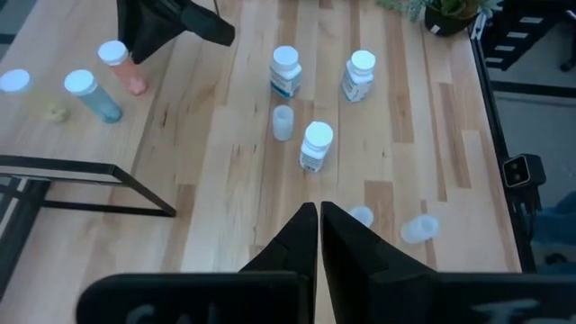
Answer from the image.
Which is farther away in this picture, pixel (532, 130) or pixel (228, 164)? Pixel (532, 130)
Give me the range from the camera to pixel (337, 118). I need it in inches. 20 in
What's the depth of pixel (478, 144) in this frame, in inches? 20 in
What's the depth to pixel (322, 295), in inches? 16 in
For this image, is pixel (182, 30) less than 10 in away from the camera? Nope
distance from camera to pixel (400, 131), in inches? 20 in
How much distance lies between pixel (337, 118) and pixel (532, 130), point to point, in inches? 61 in
